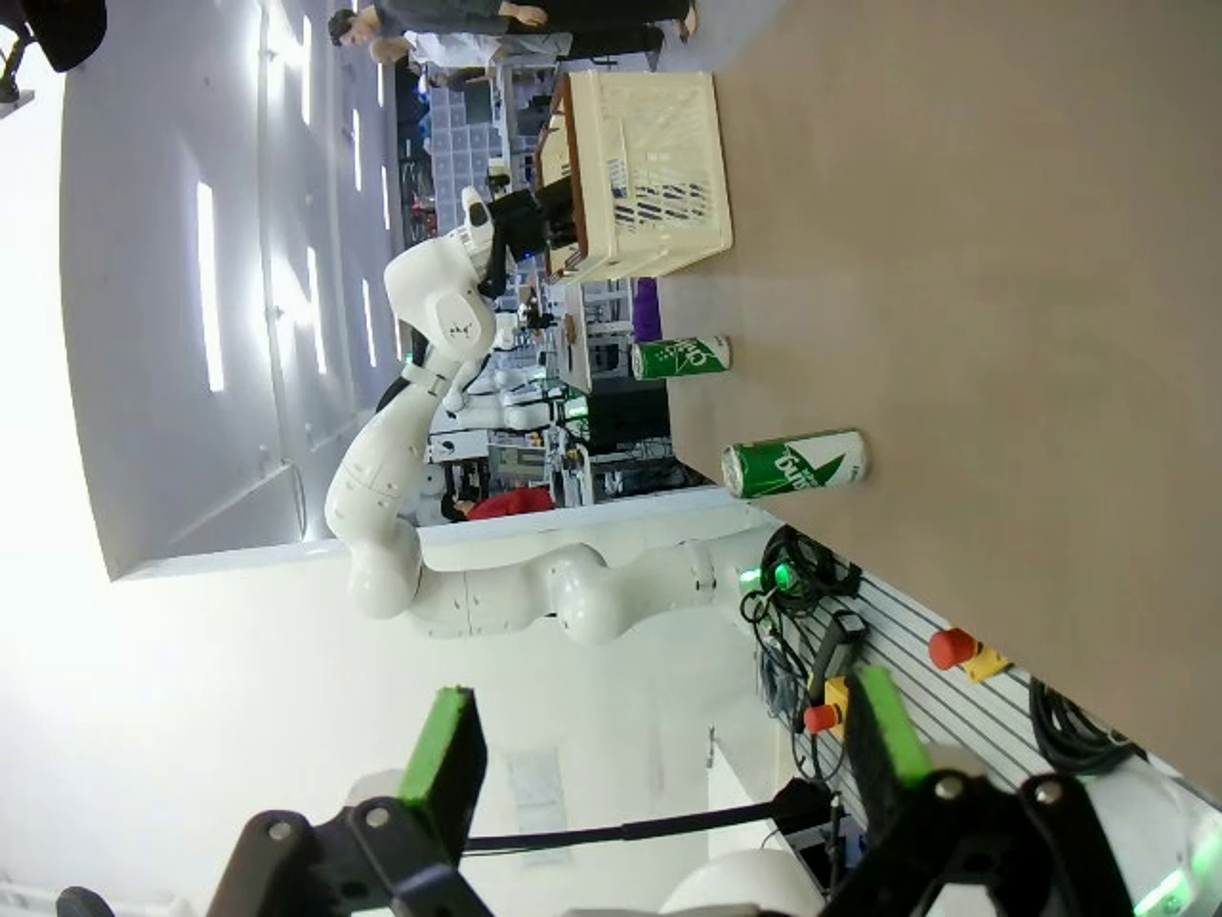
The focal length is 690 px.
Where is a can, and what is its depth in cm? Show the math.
Position in the image: (795, 463)
Edge pixels: (791, 438), (798, 491)
Span in the image = sqrt((798 - 791)^2 + (491 - 438)^2) = 53 px
True span ≈ 4.9 cm
Distance = focal length * true span / span in the image = 690 * 4.9 / 53 = 63.8 cm
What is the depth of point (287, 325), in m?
3.986
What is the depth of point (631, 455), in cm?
431.0
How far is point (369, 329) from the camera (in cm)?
583.3
